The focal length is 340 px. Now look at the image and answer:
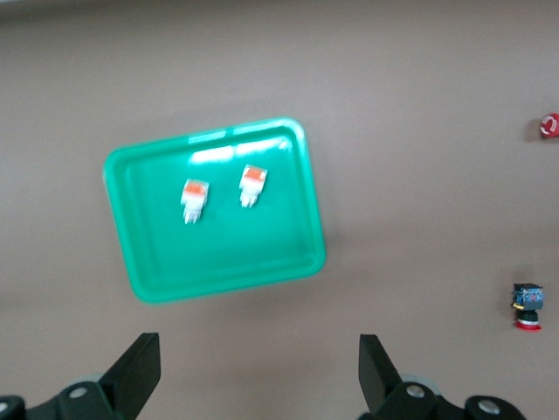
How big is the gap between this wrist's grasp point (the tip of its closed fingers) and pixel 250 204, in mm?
408

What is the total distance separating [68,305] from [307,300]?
1.404ft

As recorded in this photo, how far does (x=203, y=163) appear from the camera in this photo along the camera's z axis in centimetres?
57.1

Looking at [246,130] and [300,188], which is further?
[300,188]

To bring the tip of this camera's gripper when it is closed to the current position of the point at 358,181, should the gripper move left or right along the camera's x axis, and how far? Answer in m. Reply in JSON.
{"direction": "right", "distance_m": 0.140}

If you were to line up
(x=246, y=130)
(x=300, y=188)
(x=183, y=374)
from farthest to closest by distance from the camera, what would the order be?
(x=183, y=374), (x=300, y=188), (x=246, y=130)

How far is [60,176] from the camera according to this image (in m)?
0.58

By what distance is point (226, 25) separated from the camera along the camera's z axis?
550 mm

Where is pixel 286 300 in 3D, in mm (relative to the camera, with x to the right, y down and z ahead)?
(8, 153, 599)

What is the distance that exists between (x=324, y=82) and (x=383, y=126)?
4.85 inches

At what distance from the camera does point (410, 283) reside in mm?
596

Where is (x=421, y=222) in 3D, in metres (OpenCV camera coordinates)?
(0.241, 0.015, 0.584)

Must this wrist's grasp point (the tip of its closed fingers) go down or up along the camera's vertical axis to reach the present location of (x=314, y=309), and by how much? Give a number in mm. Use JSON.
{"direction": "down", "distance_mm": 107}

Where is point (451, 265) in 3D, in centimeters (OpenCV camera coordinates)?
(29.7, 9.1, 59.2)

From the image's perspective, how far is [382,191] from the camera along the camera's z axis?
0.58 metres

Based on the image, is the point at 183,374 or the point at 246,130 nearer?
the point at 246,130

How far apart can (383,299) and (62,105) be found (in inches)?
25.35

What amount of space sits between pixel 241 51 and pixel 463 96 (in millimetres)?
377

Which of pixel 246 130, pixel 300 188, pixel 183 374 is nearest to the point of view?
pixel 246 130

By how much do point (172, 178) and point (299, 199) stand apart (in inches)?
8.58

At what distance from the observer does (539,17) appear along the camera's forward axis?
0.55m

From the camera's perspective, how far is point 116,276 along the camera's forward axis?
0.59 metres

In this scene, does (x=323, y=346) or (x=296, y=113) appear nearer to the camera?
(x=296, y=113)

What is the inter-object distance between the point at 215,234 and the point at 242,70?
27.9 cm

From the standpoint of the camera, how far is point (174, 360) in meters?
0.61

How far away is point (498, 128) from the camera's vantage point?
0.57 m

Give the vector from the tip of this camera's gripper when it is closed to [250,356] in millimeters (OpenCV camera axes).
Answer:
(-47, 195, 446)
